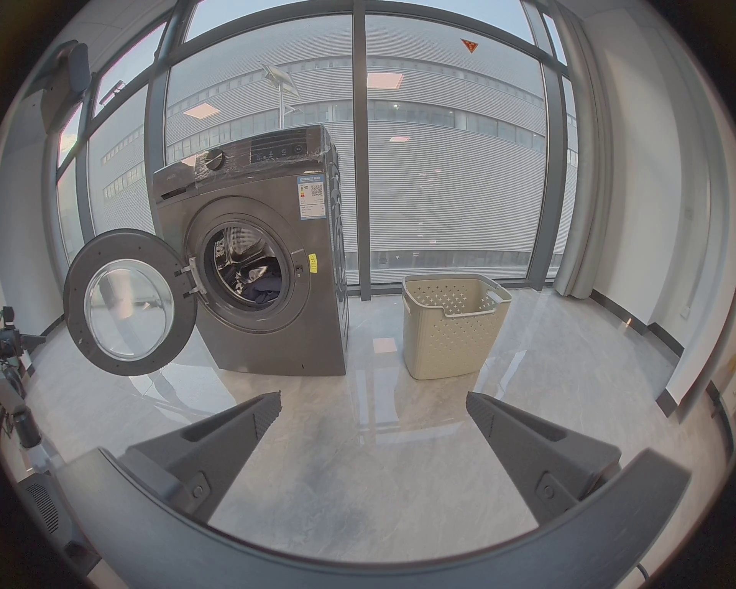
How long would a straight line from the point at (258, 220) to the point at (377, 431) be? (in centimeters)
I get 72.3 centimetres.
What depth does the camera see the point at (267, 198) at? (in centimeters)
44.9 centimetres.
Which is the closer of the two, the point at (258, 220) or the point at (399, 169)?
It's the point at (258, 220).
